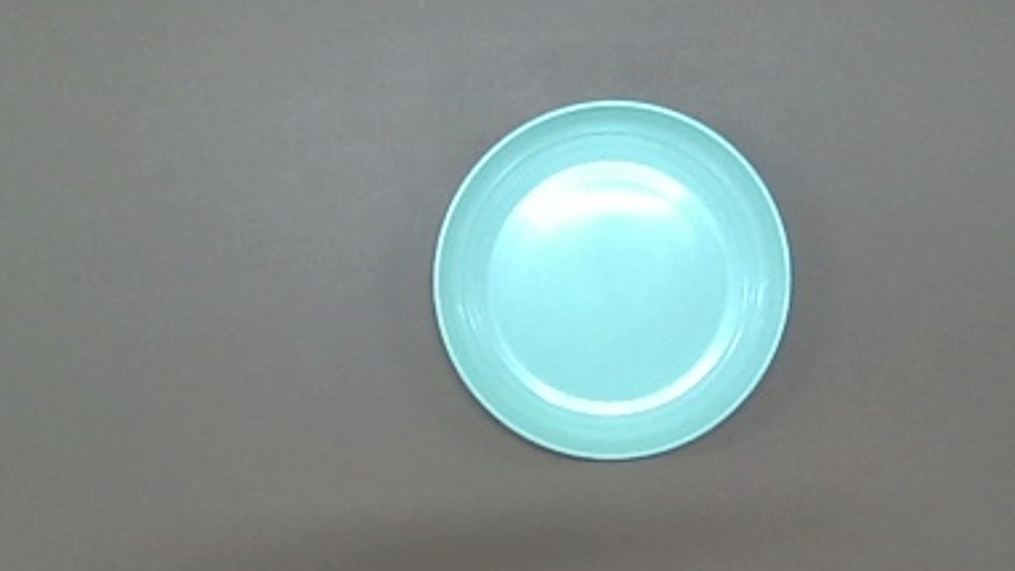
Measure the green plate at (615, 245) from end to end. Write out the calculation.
Real size ≈ 19.7 cm
Opposite edges: (611, 102), (611, 458)
Size in pixels = 458 − 102 = 356 px
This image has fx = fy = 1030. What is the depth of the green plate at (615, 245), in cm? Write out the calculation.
Depth = focal length × real size / size in pixels = 1030 × 19.7 / 356 = 57.0 cm
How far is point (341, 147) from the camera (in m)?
0.582
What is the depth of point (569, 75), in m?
0.581
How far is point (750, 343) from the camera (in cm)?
58.3
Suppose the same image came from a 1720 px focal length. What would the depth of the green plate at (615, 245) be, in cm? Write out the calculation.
Depth = focal length × real size / size in pixels = 1720 × 19.7 / 356 = 95.2 cm
